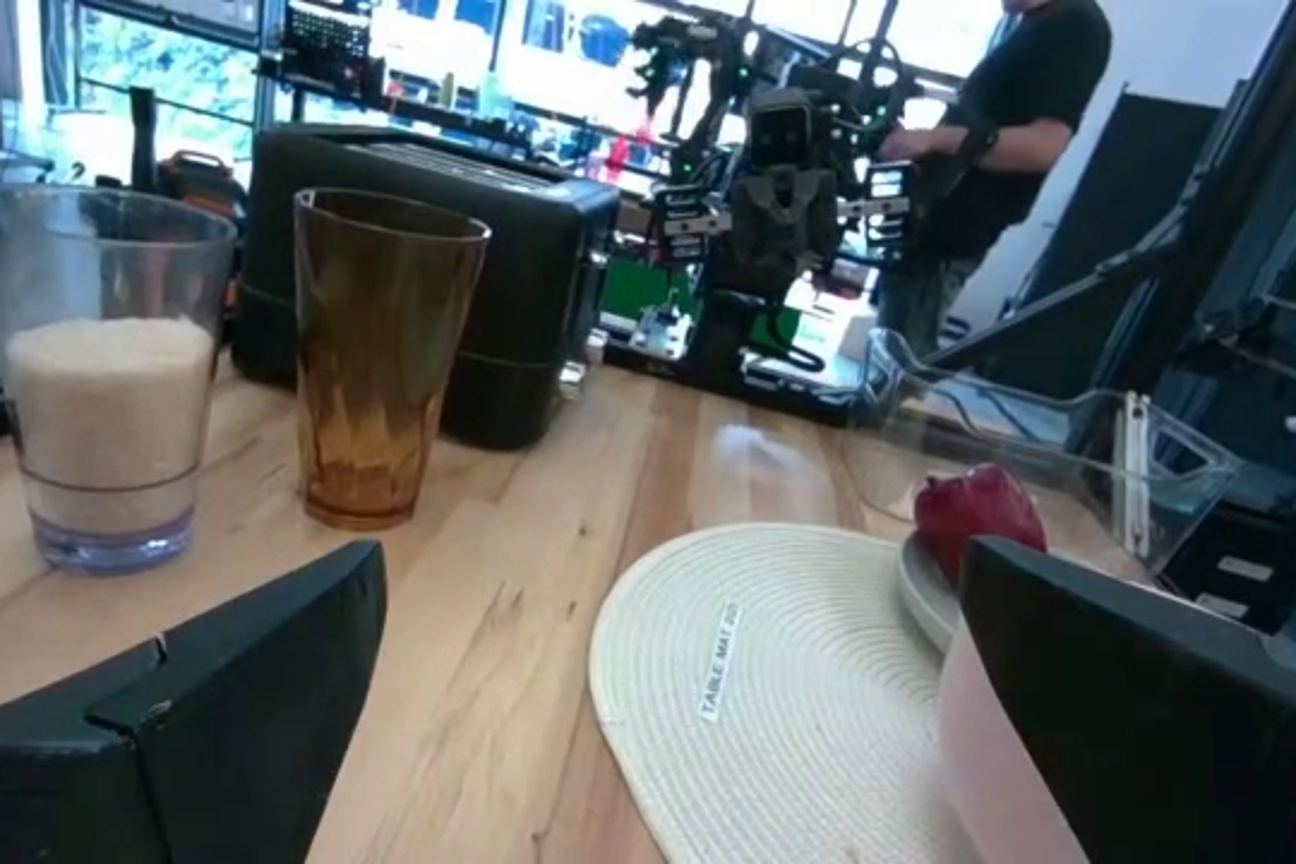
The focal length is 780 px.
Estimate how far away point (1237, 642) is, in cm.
7.3
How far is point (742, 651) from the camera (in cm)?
39.2
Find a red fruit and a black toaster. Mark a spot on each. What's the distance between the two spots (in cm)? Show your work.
Red fruit: at (973, 505), depth ~ 46.9 cm
Black toaster: at (546, 212), depth ~ 48.6 cm
Offset in the image plane ~ 31.8 cm
Depth offset = 48.6 - 46.9 = 1.7 cm
Distance = sqrt(offset in the image plane**2 + depth offset**2) = sqrt(31.8**2 + 1.7**2) = 31.8 cm
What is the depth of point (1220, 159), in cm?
65.3
